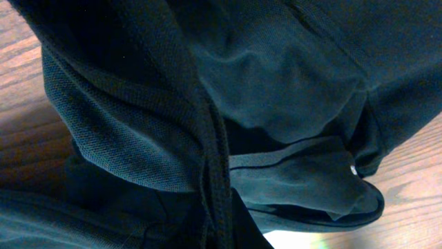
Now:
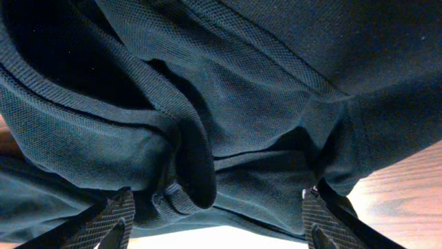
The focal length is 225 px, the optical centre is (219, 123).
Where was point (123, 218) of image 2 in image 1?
on the gripper
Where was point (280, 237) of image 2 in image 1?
[320, 229]
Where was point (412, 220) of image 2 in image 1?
[409, 206]
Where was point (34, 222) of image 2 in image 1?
out of view
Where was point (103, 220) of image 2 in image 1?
on the gripper
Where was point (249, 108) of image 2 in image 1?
[314, 96]
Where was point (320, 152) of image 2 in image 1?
[351, 139]
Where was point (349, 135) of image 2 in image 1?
[373, 120]
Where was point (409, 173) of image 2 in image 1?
[406, 157]
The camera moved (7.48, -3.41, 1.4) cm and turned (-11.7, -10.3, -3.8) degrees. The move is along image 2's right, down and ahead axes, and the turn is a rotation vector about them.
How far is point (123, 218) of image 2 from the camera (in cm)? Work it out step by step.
Same point in image 1: it moves with the camera, so can't triangulate
Estimated depth ≈ 8.5 cm
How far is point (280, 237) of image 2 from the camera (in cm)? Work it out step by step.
Same point in image 1: (320, 229)
Lens distortion: small
Corrected for the turn = (320, 229) rotated by (11.7, 10.3, 3.8) degrees = (357, 192)
Shift in x = 357 − 280 = 77 px
Pixels from centre = 357 − 219 = 138 px
Depth = (focal length × move right − pixels from centre × move ahead) / shift = (225 × 7.48 − 138 × 1.4) / 77 = (1683 − 193.2) / 77 = 1489.8 / 77 = 19.3 cm
